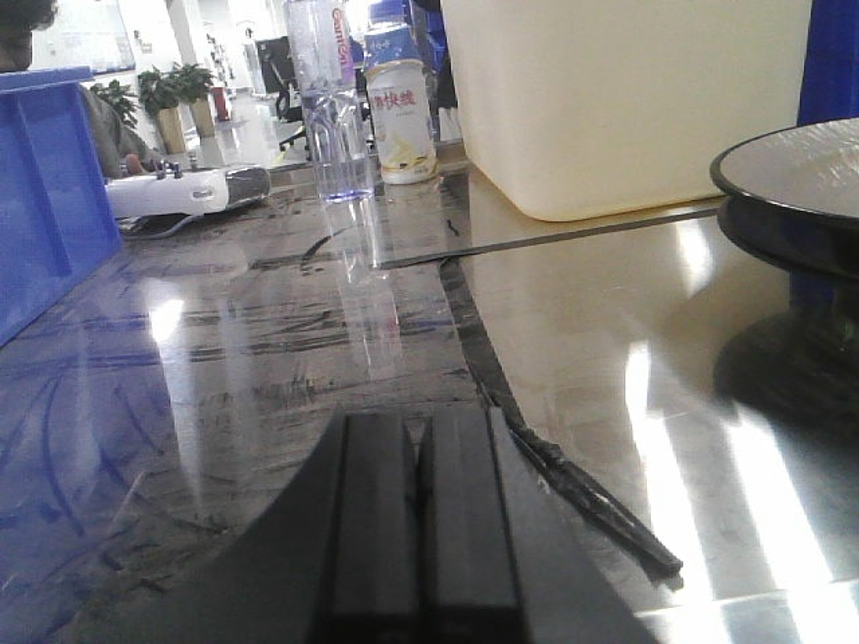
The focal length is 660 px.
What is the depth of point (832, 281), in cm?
25.9
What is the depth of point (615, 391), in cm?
29.3
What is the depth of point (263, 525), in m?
0.08
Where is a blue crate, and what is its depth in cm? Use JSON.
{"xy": [58, 227], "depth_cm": 52.0}
